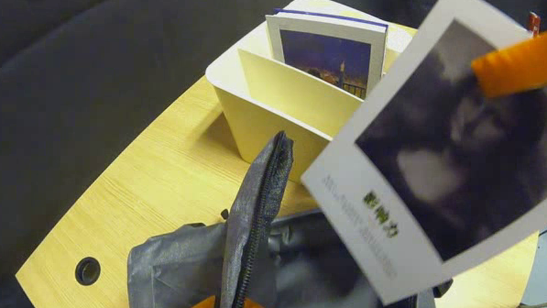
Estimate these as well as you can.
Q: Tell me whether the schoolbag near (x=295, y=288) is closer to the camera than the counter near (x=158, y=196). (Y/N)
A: Y
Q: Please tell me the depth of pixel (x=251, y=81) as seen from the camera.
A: around 45.7 centimetres
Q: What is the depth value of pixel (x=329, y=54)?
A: around 38.6 centimetres
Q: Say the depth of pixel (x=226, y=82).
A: around 42.2 centimetres
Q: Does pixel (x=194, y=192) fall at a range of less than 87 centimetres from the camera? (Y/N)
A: Y
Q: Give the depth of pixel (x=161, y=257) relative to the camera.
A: around 36.3 centimetres
